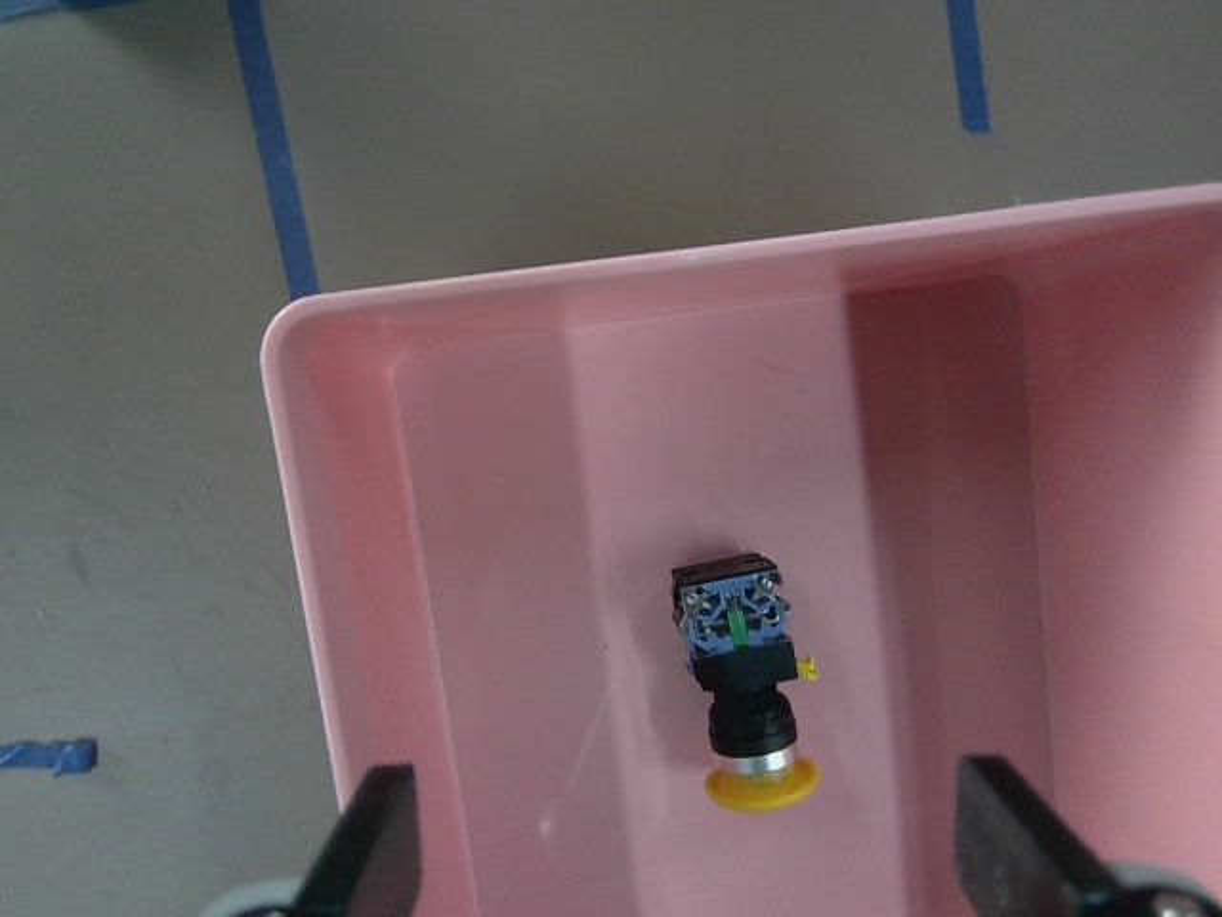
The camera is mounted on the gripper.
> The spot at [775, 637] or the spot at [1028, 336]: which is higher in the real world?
spot at [775, 637]
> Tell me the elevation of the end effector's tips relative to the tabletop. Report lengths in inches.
5.9
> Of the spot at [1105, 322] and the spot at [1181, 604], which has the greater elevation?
spot at [1181, 604]
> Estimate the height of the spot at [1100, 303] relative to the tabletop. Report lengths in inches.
1.4
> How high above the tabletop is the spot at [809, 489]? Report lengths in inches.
0.0
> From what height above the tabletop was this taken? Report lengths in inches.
11.9
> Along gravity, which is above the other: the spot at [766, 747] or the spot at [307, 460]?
spot at [307, 460]
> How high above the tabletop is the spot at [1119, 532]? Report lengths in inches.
1.5
